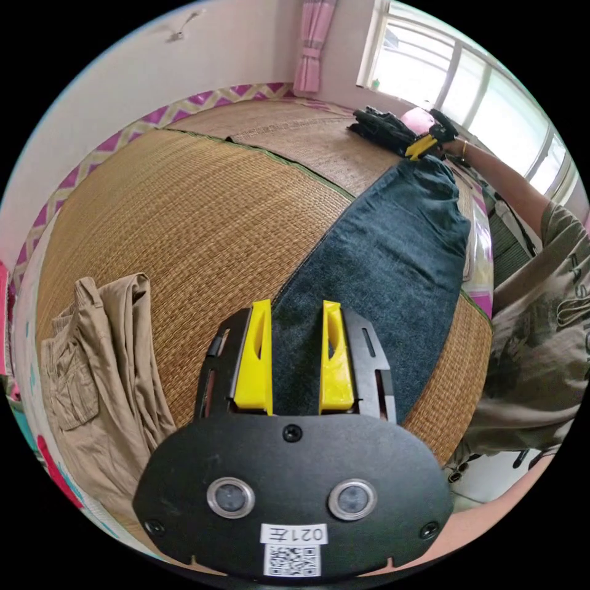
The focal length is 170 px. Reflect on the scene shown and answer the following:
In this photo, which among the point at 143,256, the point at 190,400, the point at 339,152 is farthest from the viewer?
the point at 339,152

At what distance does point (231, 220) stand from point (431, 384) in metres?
0.45

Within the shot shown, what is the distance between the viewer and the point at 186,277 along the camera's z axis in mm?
246

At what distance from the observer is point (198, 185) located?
343 millimetres

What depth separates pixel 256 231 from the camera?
0.943 ft

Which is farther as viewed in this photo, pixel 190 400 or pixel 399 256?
pixel 399 256

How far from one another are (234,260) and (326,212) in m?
0.20

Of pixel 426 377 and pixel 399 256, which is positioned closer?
pixel 426 377

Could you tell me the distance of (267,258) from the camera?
26.6cm

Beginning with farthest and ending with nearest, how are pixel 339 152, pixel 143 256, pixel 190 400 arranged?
pixel 339 152, pixel 143 256, pixel 190 400

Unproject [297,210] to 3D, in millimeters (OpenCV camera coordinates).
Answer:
(5, -165, 316)

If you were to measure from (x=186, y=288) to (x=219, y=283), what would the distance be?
56 millimetres

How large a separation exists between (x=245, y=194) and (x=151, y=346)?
33.7 cm

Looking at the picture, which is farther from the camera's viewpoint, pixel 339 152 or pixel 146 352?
pixel 339 152

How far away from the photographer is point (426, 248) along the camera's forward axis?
303 millimetres

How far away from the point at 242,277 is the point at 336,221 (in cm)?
20.2

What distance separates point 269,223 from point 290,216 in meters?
0.04

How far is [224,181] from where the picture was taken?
35.1 cm

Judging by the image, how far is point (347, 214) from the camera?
318mm

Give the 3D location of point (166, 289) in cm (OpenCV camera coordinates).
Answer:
(-20.7, -1.0, 23.5)

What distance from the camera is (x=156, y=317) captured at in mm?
216

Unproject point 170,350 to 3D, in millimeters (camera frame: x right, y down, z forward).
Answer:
(-175, 76, 200)

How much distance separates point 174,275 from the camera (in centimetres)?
24.5
